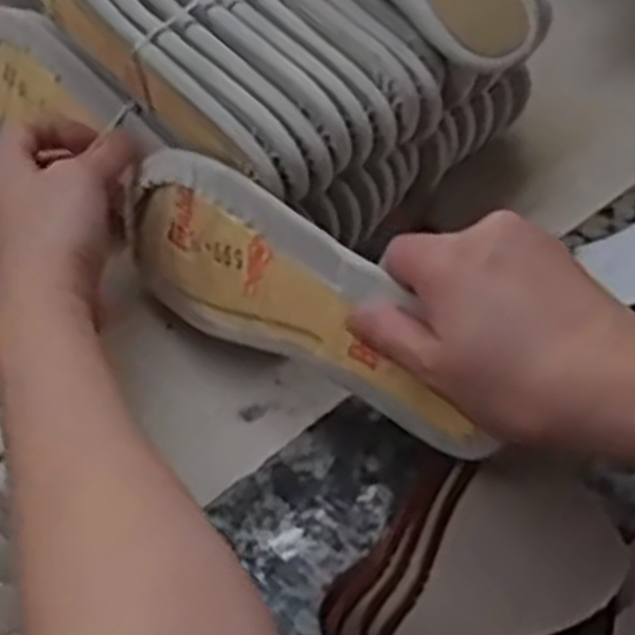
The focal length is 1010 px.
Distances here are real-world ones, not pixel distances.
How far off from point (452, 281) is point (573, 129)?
0.257 m

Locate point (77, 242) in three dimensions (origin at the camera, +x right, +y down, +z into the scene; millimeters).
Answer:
(-105, -33, 436)

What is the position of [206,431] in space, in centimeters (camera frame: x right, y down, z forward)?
(-5.4, 5.4, 49.3)

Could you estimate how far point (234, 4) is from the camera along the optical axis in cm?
47.2

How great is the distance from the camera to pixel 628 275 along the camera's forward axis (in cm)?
50.7

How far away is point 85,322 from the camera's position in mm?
413

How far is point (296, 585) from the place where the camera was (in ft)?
1.436

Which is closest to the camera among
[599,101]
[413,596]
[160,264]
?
[413,596]

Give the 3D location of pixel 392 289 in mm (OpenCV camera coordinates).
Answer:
(30, -12, 421)

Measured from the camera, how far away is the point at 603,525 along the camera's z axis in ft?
1.411

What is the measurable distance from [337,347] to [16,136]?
0.192 metres

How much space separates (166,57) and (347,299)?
0.464 feet

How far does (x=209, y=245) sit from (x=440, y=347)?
0.476 ft

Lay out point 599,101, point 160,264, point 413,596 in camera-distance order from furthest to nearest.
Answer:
1. point 599,101
2. point 160,264
3. point 413,596

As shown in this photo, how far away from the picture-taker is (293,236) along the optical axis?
1.444 ft

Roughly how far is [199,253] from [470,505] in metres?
0.167

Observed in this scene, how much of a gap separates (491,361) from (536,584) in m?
0.108

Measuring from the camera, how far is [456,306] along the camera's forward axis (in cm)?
37.3

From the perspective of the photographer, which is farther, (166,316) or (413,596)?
(166,316)

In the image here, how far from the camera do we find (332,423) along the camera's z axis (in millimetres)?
482

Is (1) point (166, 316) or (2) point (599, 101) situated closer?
(1) point (166, 316)

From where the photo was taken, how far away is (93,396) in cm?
36.8
